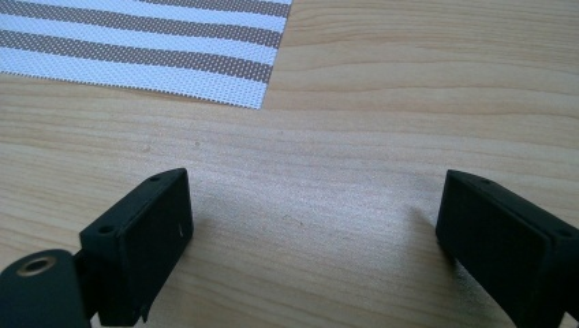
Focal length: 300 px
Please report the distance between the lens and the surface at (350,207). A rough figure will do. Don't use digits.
eleven centimetres

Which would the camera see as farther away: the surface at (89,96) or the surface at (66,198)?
the surface at (89,96)

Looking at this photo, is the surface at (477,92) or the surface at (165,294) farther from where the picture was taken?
the surface at (477,92)

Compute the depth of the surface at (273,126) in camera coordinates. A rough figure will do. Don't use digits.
twelve centimetres

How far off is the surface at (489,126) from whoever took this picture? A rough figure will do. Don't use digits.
twelve centimetres

